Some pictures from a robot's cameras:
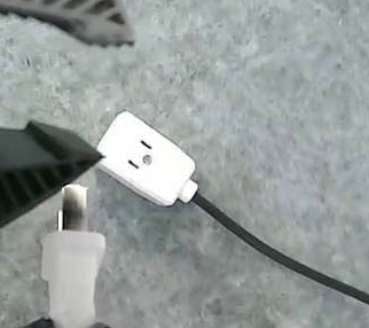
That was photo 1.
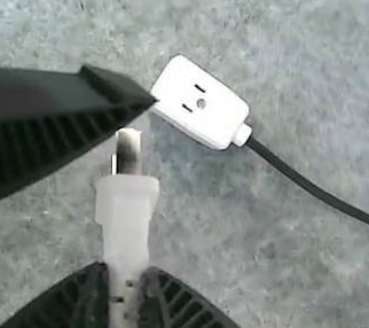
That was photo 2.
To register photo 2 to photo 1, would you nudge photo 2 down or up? Down
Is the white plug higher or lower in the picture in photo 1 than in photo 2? Lower
